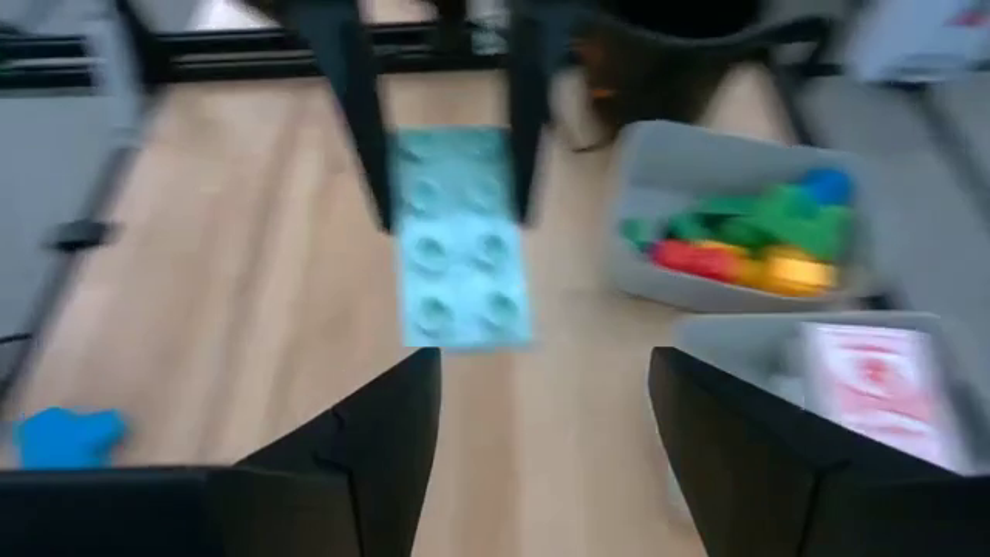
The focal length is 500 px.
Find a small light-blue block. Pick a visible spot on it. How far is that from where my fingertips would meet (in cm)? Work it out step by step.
Where the fingertips would meet: at (545, 368), depth ≈ 10.9 cm
Small light-blue block: at (458, 254), depth ≈ 13.1 cm
Ahead = object depth − fingertip depth = 13.1 − 10.9 = 2.2 cm
Right of the fingertips ≈ -2.0 cm
Down from the fingertips ≈ -2.6 cm
Total distance = √(ahead² + right² + down²) = √(2.2² + (-2.0)² + (-2.6)²) = 3.9 cm
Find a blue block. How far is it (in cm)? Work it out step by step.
Position in the image: (826, 183)
Edge pixels: (802, 187), (851, 187)
Size in the image = 851 − 802 = 49 px
Physical size ≈ 3.9 cm
Distance = focal length × physical size ÷ size in the image = 500 × 3.9 ÷ 49 = 39.8 cm
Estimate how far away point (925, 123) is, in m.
1.709
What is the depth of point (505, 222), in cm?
13.6
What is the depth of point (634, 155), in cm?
45.4
